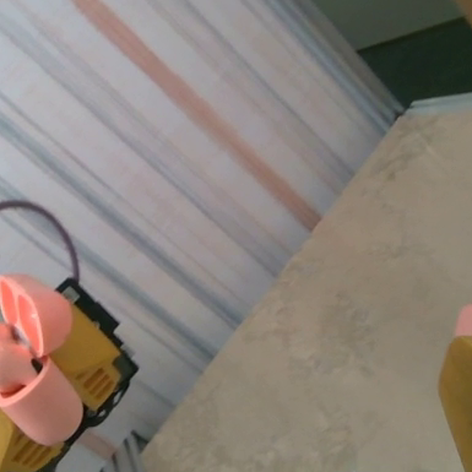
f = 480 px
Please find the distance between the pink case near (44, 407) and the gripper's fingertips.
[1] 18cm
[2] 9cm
[2] 9cm
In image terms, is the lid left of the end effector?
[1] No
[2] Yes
[2] Yes
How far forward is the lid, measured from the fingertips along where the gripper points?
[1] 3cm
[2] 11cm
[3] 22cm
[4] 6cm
[4] 6cm
